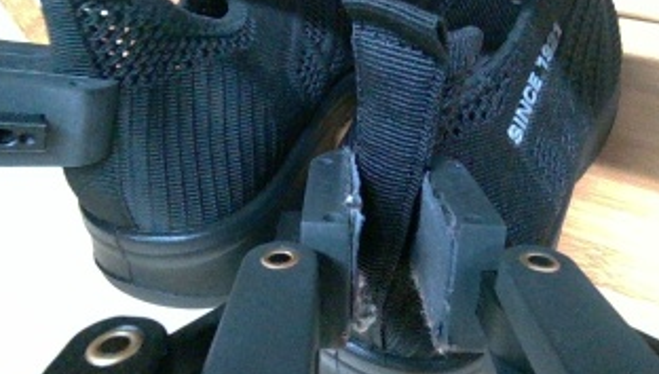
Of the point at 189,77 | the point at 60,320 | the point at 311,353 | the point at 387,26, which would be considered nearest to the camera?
the point at 311,353

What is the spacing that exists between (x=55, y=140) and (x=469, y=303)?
91 mm

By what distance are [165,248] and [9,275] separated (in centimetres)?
13.4

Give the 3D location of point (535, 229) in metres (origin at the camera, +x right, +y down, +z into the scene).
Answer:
(0.057, 0.012, 0.126)

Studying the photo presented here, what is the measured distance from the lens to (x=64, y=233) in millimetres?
236

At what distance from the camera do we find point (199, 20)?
0.14 m

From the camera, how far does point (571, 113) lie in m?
0.16

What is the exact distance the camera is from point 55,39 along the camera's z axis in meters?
0.11

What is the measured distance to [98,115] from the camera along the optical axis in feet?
0.34

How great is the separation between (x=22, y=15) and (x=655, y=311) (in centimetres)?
36.3

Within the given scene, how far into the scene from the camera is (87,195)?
0.477ft

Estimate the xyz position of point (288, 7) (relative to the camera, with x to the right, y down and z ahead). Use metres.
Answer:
(-0.016, -0.069, 0.174)

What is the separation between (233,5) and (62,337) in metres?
0.16

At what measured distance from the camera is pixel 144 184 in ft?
0.43

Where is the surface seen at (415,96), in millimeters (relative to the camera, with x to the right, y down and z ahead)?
(16, -17, 84)

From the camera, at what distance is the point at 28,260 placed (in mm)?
229

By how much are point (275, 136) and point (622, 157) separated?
167 millimetres

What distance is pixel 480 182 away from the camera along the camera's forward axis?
0.361 feet

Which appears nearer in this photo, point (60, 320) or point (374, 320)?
point (374, 320)

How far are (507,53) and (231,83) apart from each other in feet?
0.28

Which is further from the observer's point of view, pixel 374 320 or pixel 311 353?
pixel 374 320

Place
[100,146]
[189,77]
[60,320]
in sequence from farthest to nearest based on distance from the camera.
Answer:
[60,320], [189,77], [100,146]

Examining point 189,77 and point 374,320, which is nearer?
point 374,320
